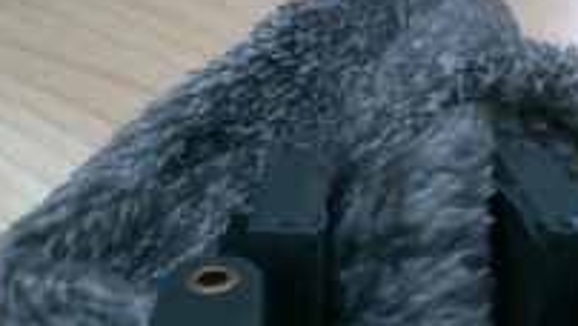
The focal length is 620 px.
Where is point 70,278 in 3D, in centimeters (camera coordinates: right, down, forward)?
(-3.1, 1.6, 9.2)

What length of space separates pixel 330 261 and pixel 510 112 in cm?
4.0

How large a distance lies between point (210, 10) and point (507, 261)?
15.7cm

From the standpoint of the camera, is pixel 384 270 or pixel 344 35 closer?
pixel 384 270

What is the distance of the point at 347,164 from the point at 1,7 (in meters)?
0.170

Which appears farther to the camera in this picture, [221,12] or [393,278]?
[221,12]

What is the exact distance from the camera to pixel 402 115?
0.088m

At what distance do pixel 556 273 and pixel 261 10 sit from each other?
0.162 meters

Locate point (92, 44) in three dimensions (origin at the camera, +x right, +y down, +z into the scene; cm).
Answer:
(-6.1, -3.8, 20.1)

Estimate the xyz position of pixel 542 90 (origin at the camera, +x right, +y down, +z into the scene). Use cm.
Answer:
(4.0, -1.2, 9.4)

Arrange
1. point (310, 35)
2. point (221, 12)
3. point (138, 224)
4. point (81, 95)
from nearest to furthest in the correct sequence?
1. point (138, 224)
2. point (310, 35)
3. point (81, 95)
4. point (221, 12)

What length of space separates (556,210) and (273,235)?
0.035 meters

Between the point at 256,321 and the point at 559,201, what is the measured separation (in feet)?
0.133

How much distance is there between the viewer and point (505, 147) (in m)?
0.091

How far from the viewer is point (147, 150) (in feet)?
0.337

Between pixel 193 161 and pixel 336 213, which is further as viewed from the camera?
pixel 193 161

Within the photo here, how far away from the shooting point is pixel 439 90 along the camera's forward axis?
0.292ft

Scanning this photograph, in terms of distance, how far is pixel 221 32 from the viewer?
20.5 centimetres

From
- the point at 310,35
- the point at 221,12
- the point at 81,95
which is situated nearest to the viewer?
the point at 310,35

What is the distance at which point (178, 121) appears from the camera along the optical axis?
0.107 meters

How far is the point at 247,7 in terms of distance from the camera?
21.4cm

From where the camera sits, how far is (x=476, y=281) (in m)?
0.076

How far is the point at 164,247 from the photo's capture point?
0.101m
